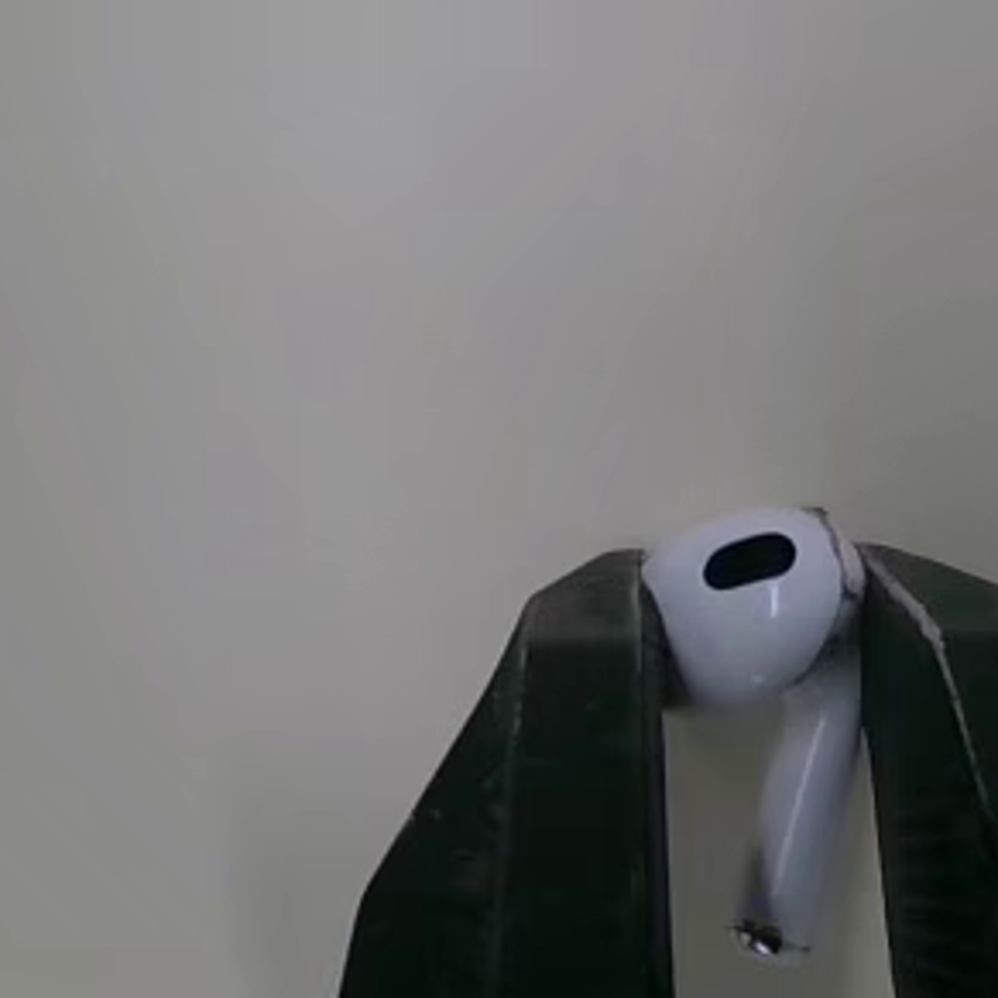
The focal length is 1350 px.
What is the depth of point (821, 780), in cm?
9.4
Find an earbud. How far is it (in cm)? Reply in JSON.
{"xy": [759, 591], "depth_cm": 9.0}
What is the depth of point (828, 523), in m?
0.10
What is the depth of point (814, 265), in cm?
9.9
